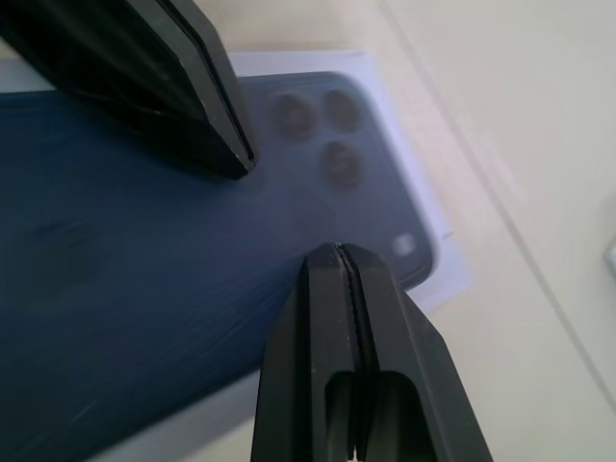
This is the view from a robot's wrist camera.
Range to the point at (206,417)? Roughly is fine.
3 inches.
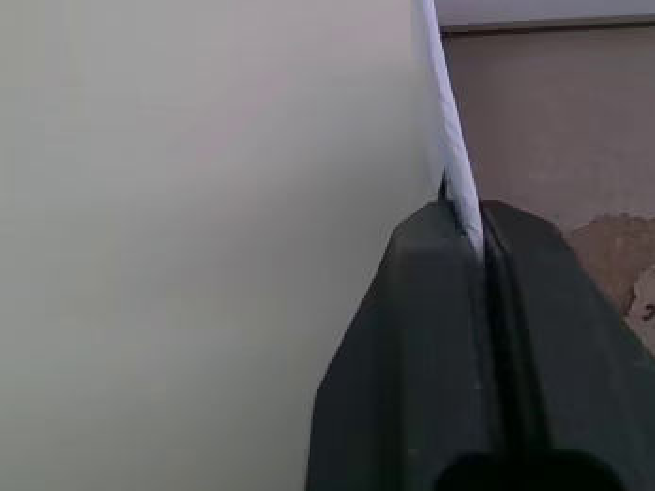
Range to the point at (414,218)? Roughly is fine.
3 inches.
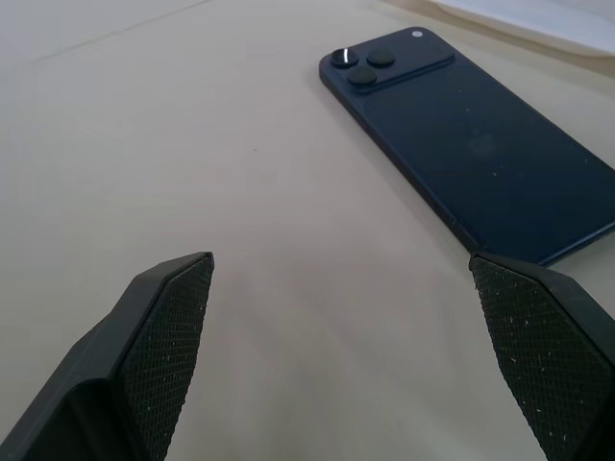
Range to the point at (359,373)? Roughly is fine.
5 inches.
